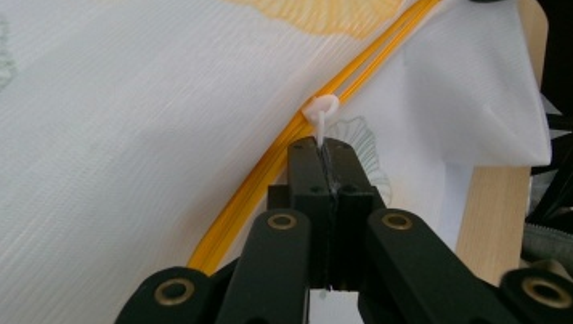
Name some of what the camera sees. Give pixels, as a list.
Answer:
- orange zipper [264,186]

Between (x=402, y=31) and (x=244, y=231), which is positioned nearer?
(x=244, y=231)

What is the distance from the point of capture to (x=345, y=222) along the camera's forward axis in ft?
0.27

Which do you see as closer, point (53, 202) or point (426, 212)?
point (53, 202)

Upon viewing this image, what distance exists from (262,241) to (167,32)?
3.70 inches

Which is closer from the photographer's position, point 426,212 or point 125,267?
point 125,267

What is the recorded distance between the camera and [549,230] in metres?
0.33

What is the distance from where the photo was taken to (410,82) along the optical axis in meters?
0.18

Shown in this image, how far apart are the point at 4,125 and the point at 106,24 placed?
0.156ft

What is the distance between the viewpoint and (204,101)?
0.331 feet

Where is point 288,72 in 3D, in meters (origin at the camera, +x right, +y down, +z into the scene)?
(0.001, -0.028, 0.112)

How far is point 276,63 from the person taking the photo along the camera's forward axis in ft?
0.36

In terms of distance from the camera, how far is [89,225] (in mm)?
102

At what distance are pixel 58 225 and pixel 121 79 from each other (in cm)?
5.0

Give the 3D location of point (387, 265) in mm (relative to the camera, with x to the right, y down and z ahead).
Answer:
(18, 18, 62)

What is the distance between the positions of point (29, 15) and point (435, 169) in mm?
183

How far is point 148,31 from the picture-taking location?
126mm

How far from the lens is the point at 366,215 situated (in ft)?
0.27
